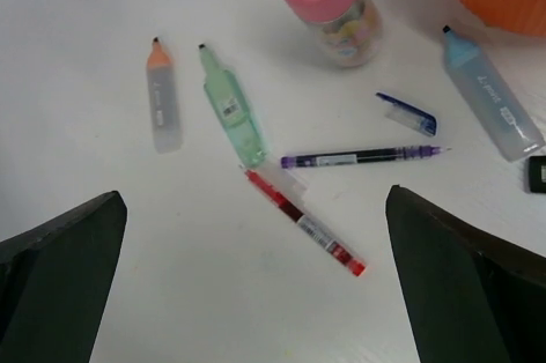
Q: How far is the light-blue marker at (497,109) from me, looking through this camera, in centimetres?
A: approximately 29.8 cm
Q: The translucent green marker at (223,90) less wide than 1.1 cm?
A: nope
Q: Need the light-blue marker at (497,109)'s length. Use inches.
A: approximately 3.9 in
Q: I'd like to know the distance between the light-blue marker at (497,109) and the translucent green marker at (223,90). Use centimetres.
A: approximately 20.3 cm
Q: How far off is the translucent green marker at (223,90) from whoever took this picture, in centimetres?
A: approximately 37.4 cm
